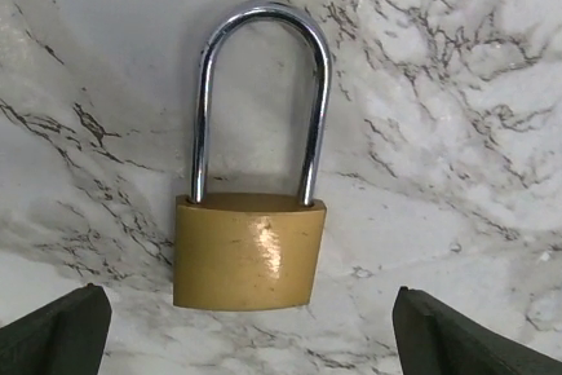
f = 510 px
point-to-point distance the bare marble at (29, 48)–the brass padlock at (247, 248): 9.8 centimetres
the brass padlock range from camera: 19.1 centimetres
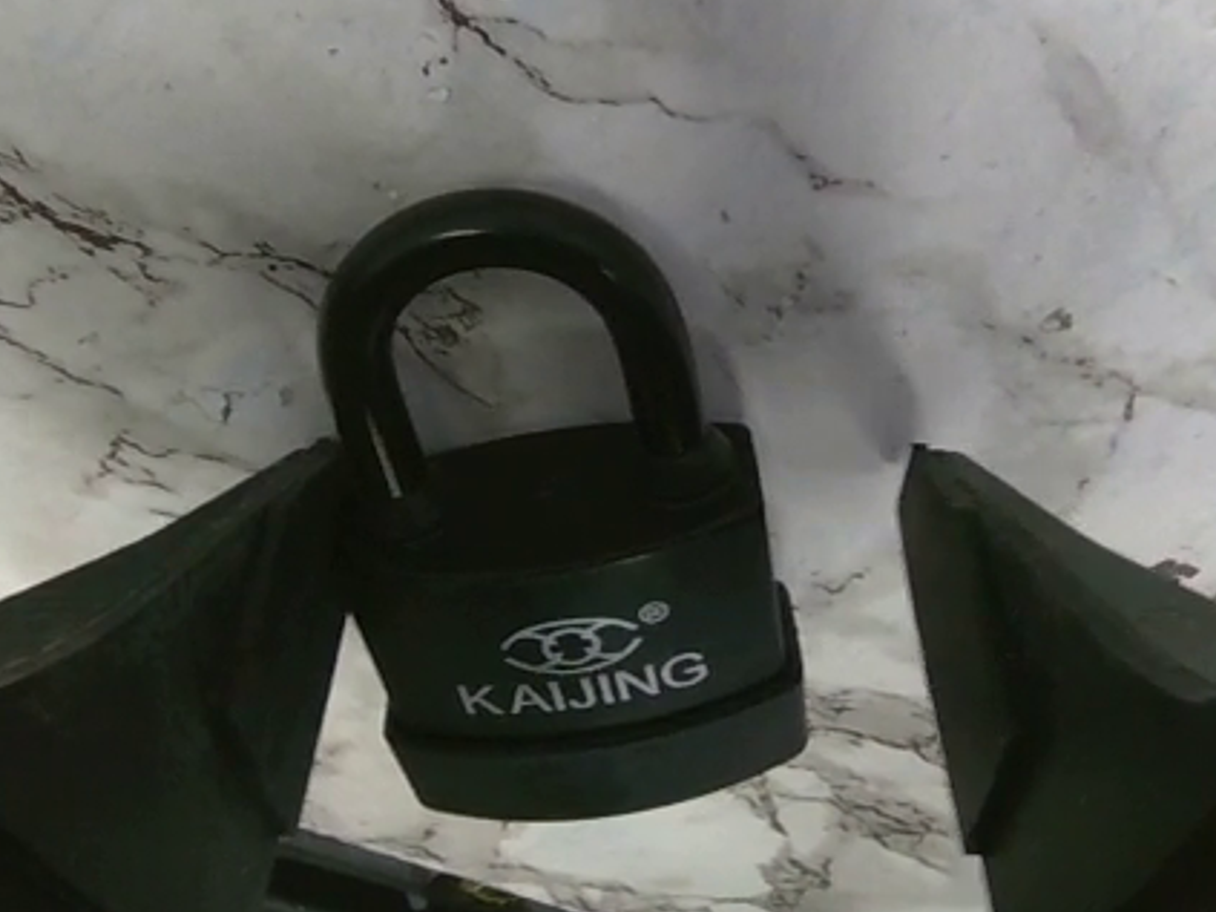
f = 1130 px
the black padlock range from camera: 13.2 centimetres
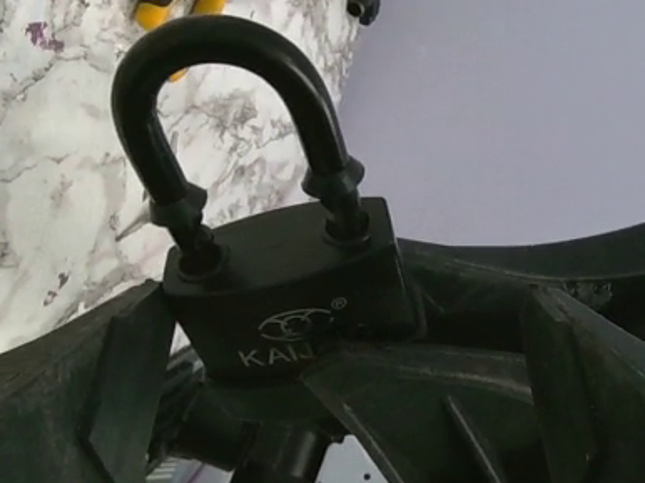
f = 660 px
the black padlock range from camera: 13.6 centimetres
